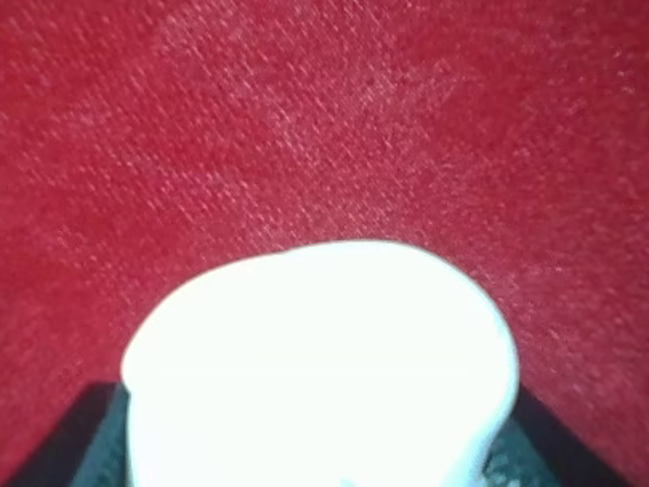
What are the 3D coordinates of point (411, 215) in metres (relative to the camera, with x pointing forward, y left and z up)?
(0.231, -0.021, 0.007)

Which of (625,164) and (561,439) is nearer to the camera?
(561,439)

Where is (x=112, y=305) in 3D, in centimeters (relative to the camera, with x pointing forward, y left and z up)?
(23.8, 5.3, -1.5)

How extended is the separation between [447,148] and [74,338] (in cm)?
10.3

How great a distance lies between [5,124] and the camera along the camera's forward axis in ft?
0.76

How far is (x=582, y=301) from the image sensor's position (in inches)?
9.17

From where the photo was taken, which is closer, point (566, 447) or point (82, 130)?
point (566, 447)

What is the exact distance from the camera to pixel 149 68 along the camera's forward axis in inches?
8.98

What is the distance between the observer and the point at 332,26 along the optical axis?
225 mm

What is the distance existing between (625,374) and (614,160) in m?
0.05

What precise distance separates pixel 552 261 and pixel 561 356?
0.02m

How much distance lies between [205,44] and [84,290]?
2.68 inches

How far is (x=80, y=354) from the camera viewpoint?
24.0cm

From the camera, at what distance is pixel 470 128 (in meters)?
0.23

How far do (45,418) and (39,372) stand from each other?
1.2 centimetres

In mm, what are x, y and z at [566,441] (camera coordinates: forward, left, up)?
(94, -23, -19)

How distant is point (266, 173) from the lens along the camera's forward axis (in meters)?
0.23

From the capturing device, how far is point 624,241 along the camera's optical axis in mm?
230

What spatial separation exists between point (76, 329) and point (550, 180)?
120 millimetres

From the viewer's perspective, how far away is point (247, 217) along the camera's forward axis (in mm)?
233

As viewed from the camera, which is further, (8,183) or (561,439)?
(8,183)
